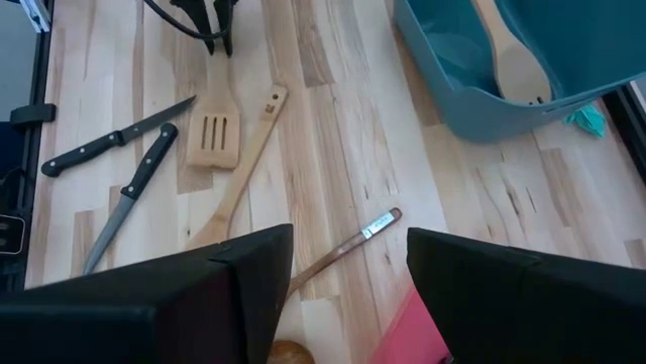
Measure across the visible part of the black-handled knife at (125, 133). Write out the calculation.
True size ≈ 20.0 cm
Edges: (43, 172), (191, 104)
Size in the image = √((191 − 43)² + (172 − 104)²) = 163 px
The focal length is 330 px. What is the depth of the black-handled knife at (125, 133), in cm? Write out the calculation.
Depth = focal length × true size ÷ size in the image = 330 × 20.0 ÷ 163 = 40.5 cm
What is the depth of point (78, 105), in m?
0.451
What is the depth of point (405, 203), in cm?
38.1
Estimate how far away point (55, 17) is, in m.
0.501
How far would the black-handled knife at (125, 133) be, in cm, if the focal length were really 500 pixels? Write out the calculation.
Depth = focal length × true size ÷ size in the image = 500 × 20.0 ÷ 163 = 61.3 cm
